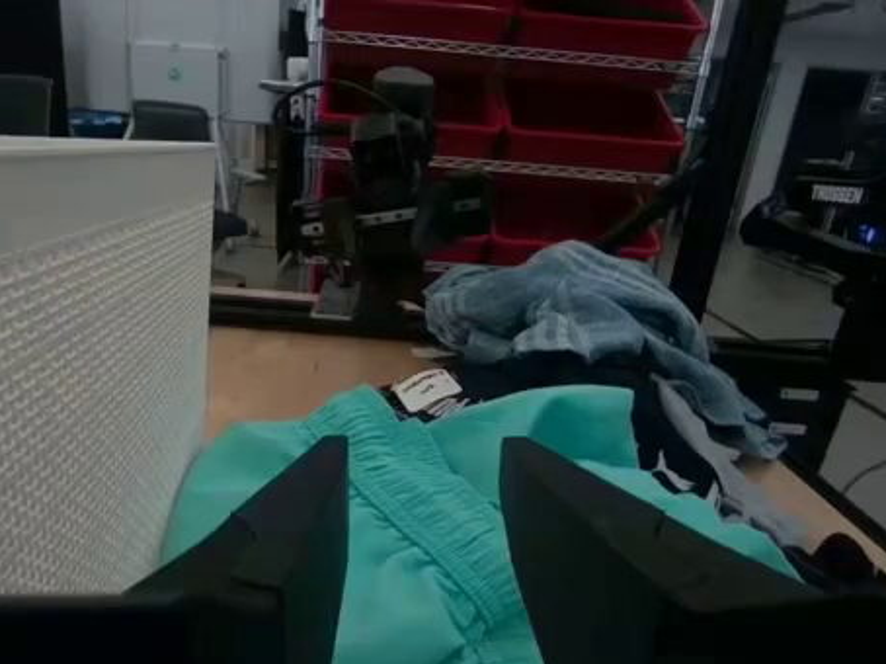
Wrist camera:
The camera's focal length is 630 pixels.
- From where this photo was taken, how far away is the cloth @ x=580, y=303? No need to be exact. Reply in plain English.
- About 523 mm from the camera.
- How far apart sideways are the gripper tips and the cloth @ x=580, y=303, and in what direction? No need to be exact. Reply in plain English.
- Probably 158 mm right.
